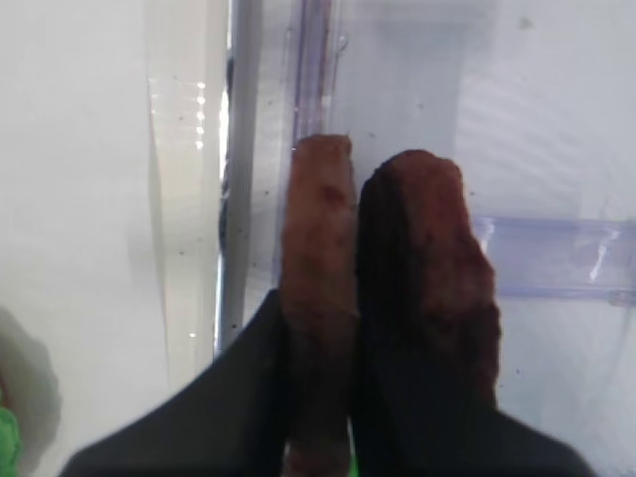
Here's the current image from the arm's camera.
point (556, 338) depth value: 0.214 meters
point (561, 104) range from camera: 0.185 meters
deeper object, point (544, 301) vs point (420, 120): point (544, 301)
estimated 3D distance, point (331, 166) to point (561, 104): 0.120 meters
depth to point (210, 72): 0.165 meters
farther item, point (439, 420) vs point (331, 166): point (331, 166)
